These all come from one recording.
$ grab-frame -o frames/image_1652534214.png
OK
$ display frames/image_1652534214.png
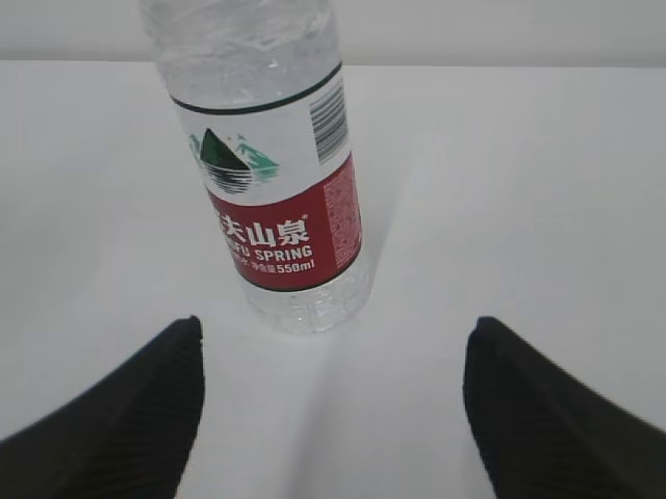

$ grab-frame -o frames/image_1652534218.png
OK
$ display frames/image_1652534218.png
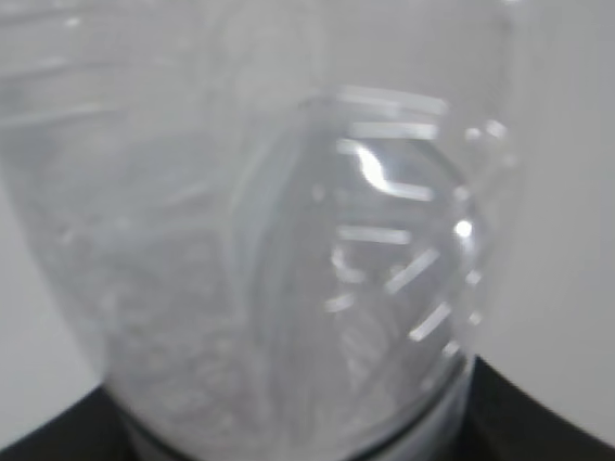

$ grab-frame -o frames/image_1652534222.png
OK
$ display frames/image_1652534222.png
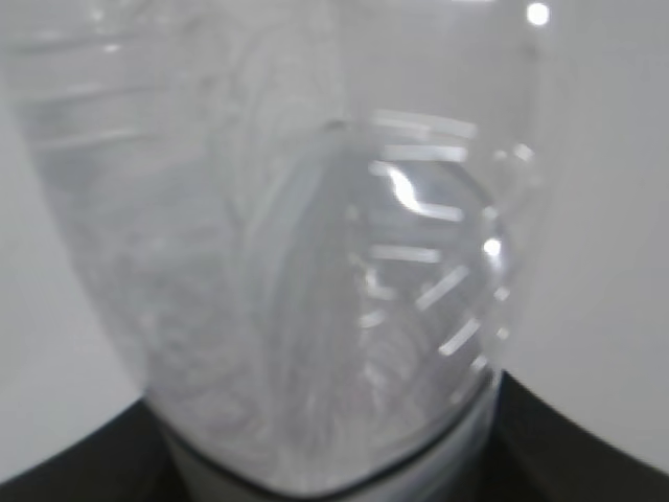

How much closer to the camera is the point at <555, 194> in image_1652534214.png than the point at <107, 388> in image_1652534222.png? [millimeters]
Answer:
83 millimetres
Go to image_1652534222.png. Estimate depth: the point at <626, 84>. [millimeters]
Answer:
342 millimetres
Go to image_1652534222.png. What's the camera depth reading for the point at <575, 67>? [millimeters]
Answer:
364 millimetres
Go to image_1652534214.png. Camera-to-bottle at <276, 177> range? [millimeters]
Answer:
184 millimetres
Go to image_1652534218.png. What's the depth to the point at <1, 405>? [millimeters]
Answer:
322 millimetres
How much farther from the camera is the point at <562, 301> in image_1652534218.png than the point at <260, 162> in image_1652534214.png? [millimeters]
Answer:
120 millimetres
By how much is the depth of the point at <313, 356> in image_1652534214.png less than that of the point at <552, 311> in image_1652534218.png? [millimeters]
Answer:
62 millimetres
